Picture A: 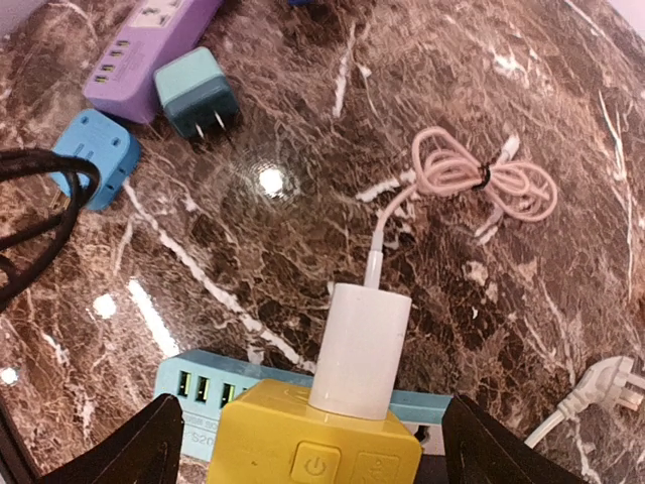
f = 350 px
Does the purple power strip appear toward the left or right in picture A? left
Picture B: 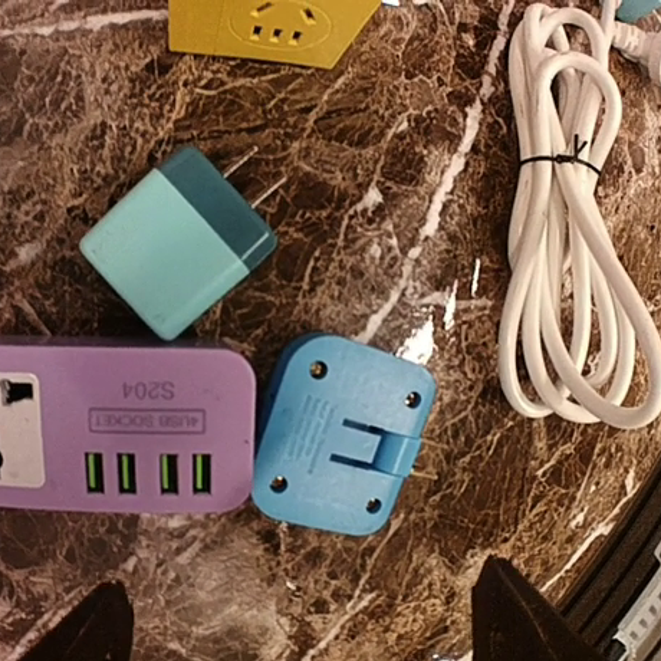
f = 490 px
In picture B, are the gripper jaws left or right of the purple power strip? right
